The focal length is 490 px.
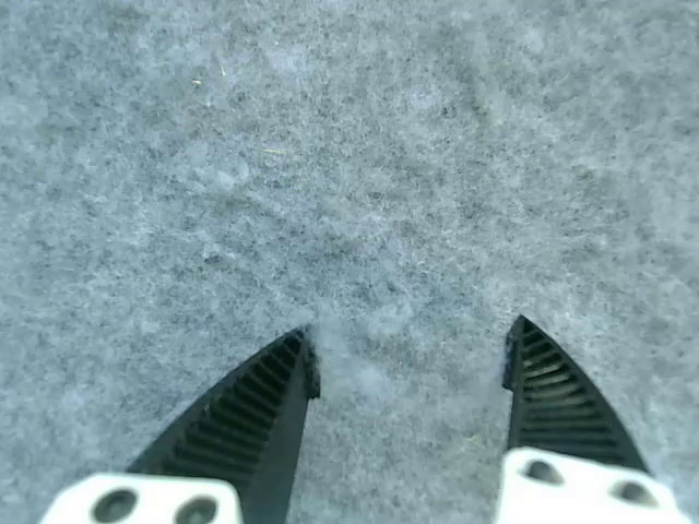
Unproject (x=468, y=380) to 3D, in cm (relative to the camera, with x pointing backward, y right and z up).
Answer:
(-13.0, 3.1, -3.1)

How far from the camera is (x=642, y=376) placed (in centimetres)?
13.1

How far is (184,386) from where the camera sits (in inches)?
5.14

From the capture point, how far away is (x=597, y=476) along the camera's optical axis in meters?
0.070

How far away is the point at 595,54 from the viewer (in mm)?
134

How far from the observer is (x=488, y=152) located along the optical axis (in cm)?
13.3

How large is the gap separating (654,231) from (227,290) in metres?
0.115

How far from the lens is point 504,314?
0.430 ft

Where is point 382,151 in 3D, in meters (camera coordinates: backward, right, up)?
(-0.133, 0.009, 0.030)

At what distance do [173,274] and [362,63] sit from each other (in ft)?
0.251

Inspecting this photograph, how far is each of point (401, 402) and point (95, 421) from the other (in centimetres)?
8.1

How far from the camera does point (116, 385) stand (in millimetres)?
131

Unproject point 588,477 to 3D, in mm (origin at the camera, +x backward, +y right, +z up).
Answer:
(-70, 34, -31)

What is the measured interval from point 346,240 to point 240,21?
0.219ft

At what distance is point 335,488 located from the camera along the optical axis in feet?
0.425

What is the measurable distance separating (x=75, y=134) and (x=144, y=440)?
84 millimetres

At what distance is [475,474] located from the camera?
12.9 cm

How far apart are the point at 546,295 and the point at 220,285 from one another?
0.087 meters
